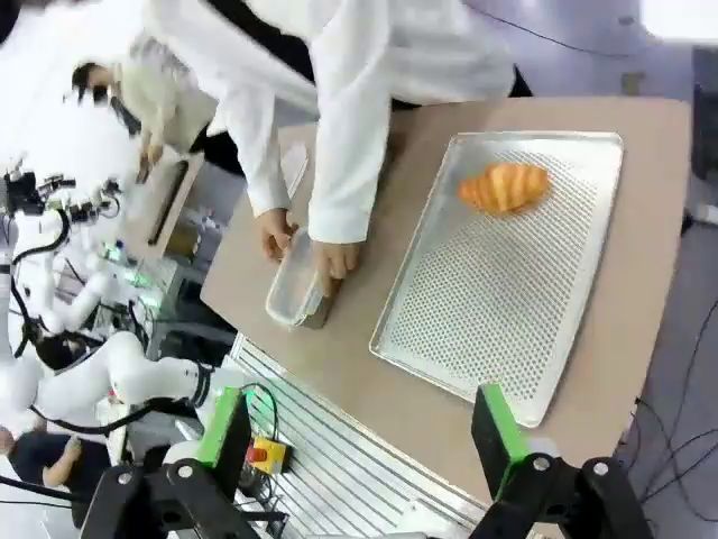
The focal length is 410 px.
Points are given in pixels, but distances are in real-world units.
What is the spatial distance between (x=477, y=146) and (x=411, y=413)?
445 millimetres

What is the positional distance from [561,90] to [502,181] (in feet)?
4.821

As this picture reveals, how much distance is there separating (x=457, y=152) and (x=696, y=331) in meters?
1.133

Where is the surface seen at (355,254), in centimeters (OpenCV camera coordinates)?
(-0.9, -3.9, 70.7)

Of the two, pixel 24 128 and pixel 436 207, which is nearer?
pixel 436 207

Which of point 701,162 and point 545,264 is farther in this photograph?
point 701,162

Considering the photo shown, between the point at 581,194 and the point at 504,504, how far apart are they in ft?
1.692

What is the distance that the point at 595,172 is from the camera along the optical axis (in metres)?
0.482

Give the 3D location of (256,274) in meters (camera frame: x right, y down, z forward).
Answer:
(-0.265, -0.005, 1.015)

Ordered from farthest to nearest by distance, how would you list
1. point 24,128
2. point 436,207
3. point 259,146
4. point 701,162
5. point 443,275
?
point 24,128 → point 701,162 → point 259,146 → point 436,207 → point 443,275

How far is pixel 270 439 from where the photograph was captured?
971 millimetres

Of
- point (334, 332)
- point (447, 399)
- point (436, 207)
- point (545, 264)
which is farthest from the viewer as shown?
point (334, 332)

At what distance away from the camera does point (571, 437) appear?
39.8cm

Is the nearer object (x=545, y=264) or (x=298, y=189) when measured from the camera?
(x=545, y=264)

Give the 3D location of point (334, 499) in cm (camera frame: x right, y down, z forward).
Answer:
(-5.4, 47.2, 77.4)

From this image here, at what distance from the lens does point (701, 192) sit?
1.079m

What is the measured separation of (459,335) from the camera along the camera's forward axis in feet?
1.823

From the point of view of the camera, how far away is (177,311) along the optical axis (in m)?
2.023

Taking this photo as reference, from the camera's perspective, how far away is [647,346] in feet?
1.217

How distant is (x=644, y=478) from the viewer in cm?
101.1

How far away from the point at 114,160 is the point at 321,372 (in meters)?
3.834

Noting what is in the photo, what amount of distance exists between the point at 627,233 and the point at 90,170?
4.302m

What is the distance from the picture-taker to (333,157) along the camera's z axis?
0.613 meters
